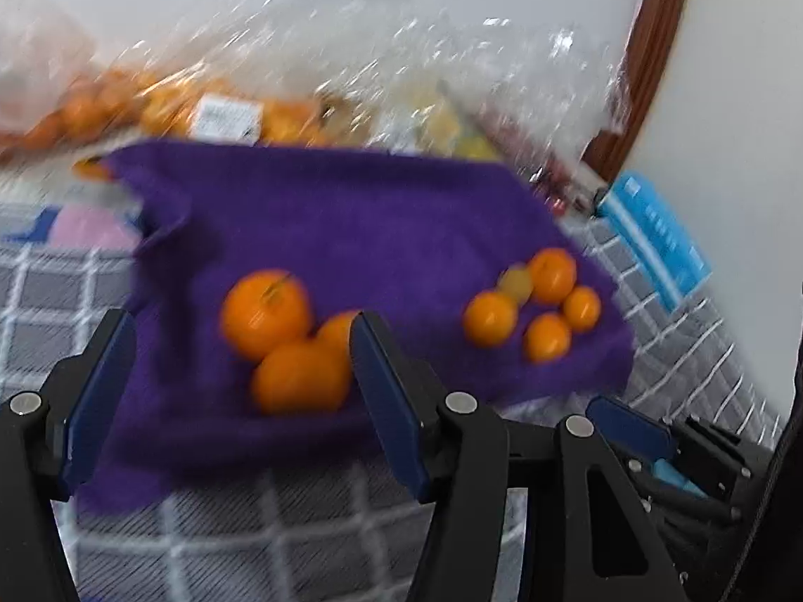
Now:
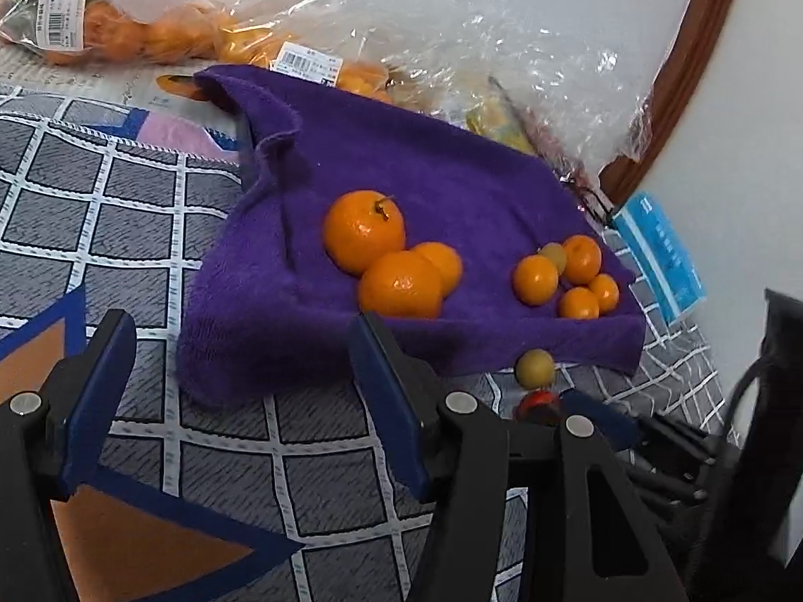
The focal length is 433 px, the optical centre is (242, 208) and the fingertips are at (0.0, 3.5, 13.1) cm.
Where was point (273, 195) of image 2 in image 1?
[151, 304]
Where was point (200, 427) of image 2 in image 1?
[97, 528]
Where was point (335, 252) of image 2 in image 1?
[232, 345]
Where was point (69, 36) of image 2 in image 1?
out of view
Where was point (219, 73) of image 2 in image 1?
[119, 160]
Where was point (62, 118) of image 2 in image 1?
out of view
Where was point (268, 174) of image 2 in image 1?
[139, 285]
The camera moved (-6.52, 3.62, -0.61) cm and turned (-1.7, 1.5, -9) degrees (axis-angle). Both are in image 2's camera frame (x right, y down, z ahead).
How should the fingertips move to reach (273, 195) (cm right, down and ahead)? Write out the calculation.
Same point in image 1: (151, 304)
Lens distortion: small
Corrected for the turn = (151, 304) rotated by (1.7, -1.5, 9) degrees = (127, 275)
Parallax in x = 127 − 273 = -146 px
Pixels from centre = 127 − 242 = -115 px
Depth = (focal length × move right − pixels from centre × move ahead) / parallax = (433 × (-6.52) − (-115) × (-0.61)) / (-146) = (-2823.16 − 70.15) / (-146) = -2893.31 / (-146) = 19.8 cm
Right of the camera = (x − centre x) × depth / focal length = (273 − 242) × 19.8 / 433 = 1.4 cm
Down from the camera = (y − centre y) × depth / focal length = (195 − 208) × 19.8 / 433 = -0.6 cm
Offset = (right, down, depth) − fingertips = (1.4, -0.6, 19.8) − (0.0, 3.5, 13.1) = (1.4, -4.1, 6.7) cm
Would closing now pinch that exact spot? no
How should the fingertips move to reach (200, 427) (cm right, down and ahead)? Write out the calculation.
Same point in image 1: (97, 528)
Lens distortion: too large to triangulate
Estimated depth ≈ 13.4 cm
Right of the camera ≈ -1.5 cm
Down from the camera ≈ 7.5 cm
Offset = (right, down, depth) − fingertips = (-1.5, 7.5, 13.4) − (0.0, 3.5, 13.1) = (-1.5, 4.0, 0.3) cm
Would closing now pinch that exact spot? no
